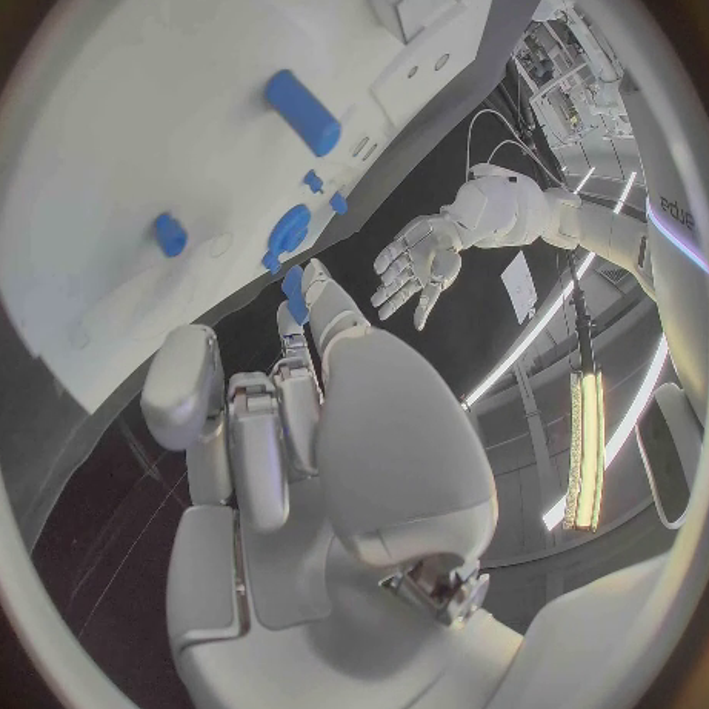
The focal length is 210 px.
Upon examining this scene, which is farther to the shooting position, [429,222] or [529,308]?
[529,308]

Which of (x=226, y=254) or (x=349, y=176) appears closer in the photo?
(x=226, y=254)

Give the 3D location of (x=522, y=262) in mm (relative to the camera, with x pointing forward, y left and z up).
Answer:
(979, -1024, 442)

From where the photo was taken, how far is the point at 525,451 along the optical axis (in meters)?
2.085

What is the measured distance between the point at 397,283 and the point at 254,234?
0.199 meters

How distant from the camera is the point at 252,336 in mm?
771

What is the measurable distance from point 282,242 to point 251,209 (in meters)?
0.076

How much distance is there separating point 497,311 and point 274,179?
1269 mm

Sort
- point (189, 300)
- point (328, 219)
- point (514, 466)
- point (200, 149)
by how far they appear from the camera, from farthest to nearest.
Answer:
point (514, 466) > point (328, 219) > point (189, 300) > point (200, 149)

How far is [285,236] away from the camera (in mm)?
210

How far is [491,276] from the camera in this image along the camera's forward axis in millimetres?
988

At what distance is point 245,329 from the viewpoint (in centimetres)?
75.6

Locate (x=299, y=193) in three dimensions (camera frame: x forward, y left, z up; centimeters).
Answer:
(18.4, 5.6, 13.4)

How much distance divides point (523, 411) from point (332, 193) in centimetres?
311.1

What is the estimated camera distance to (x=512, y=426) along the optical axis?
7.379 feet

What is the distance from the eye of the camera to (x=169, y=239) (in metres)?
0.061

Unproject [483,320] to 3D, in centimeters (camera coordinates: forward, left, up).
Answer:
(104.5, -73.4, 15.1)

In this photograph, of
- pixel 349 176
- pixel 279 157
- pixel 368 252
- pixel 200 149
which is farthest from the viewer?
pixel 368 252

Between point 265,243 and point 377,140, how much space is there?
166mm

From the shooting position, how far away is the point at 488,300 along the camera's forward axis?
3.342ft

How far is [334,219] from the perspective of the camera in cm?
37.6

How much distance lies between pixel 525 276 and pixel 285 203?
55.56 inches
